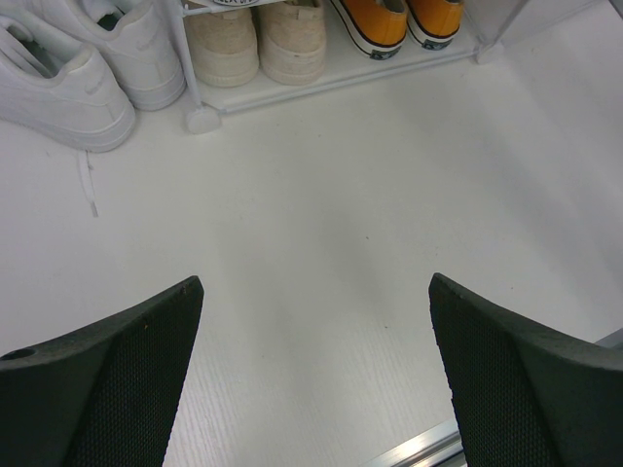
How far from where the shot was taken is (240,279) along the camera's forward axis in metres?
0.396

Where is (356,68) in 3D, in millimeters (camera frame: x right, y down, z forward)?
(51, -211, 484)

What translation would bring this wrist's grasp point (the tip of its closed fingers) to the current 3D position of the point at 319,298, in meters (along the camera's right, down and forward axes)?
(0.005, 0.048, 0.253)

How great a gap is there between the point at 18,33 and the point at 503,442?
0.470m

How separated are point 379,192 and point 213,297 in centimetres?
22.1

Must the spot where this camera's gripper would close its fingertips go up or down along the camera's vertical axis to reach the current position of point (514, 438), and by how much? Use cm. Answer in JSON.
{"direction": "down", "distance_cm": 2.7}

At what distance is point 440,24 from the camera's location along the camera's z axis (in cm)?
47.0

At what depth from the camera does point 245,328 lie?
0.382 m

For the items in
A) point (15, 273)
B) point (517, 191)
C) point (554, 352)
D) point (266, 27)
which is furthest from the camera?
point (517, 191)

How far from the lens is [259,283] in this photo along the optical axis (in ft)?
1.305

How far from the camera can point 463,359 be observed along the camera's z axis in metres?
0.112

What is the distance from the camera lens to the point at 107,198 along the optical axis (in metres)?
0.401

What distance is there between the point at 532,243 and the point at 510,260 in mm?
40

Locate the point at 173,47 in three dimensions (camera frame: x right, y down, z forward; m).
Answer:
(-0.144, -0.188, 0.380)

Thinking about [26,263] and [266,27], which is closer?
[26,263]

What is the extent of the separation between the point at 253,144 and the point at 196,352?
237 millimetres

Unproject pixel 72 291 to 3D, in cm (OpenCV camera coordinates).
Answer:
(-23.8, 5.5, 36.8)

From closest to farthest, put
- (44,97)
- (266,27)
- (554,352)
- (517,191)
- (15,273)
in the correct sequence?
1. (554,352)
2. (44,97)
3. (15,273)
4. (266,27)
5. (517,191)

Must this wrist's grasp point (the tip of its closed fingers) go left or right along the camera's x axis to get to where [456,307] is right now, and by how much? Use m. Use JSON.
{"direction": "right", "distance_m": 0.045}

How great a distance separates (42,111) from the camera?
355mm

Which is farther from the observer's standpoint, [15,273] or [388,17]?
[388,17]

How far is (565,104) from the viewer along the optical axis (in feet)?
1.764

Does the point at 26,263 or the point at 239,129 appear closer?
the point at 26,263

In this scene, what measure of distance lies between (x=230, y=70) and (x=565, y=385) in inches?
17.25

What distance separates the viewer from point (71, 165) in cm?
40.6

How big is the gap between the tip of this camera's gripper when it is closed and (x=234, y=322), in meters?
0.256

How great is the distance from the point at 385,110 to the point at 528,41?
27.2cm
